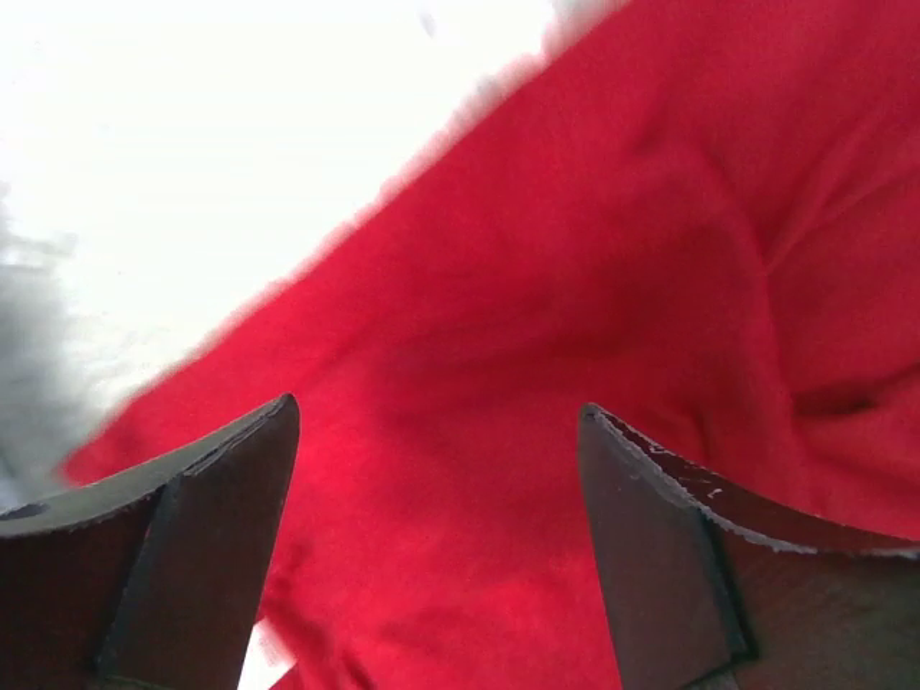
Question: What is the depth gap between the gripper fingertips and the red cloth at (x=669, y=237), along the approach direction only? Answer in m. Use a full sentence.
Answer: Projected onto the approach axis, the distance from the fingertips to the red cloth at (x=669, y=237) comes to 0.064 metres.

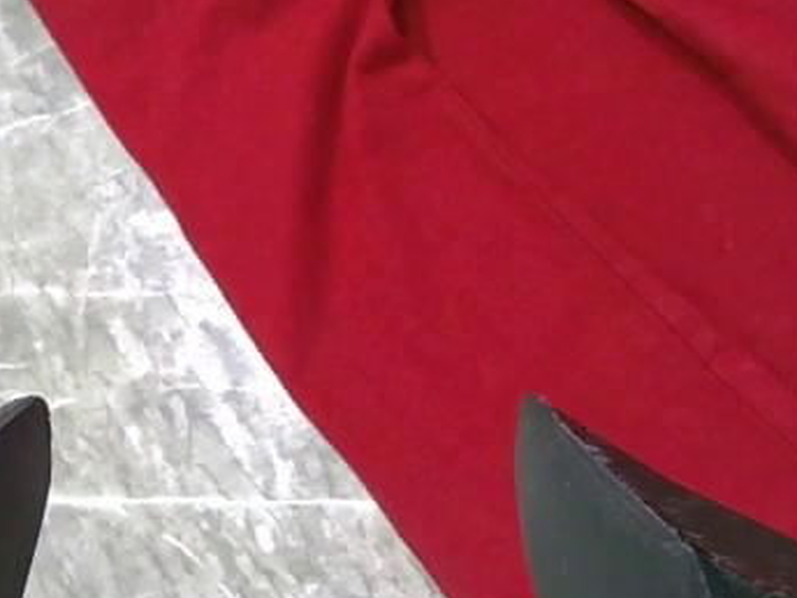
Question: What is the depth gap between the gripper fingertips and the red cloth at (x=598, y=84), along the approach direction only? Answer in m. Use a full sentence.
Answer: Projected onto the approach axis, the distance from the fingertips to the red cloth at (x=598, y=84) comes to 0.165 metres.

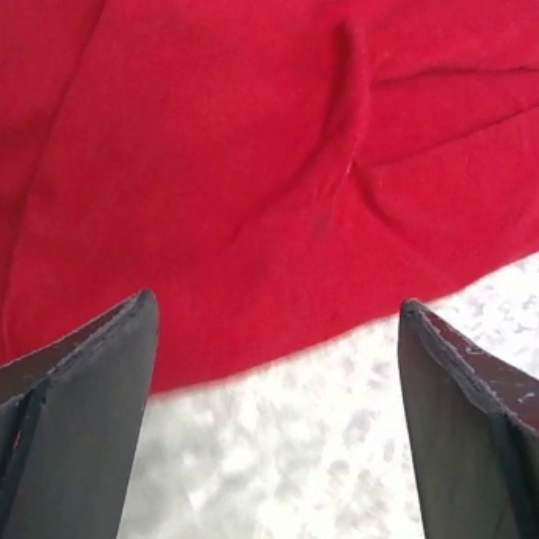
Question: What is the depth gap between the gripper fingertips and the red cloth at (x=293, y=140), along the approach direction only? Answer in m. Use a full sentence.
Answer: Projected onto the approach axis, the distance from the fingertips to the red cloth at (x=293, y=140) comes to 0.195 metres.

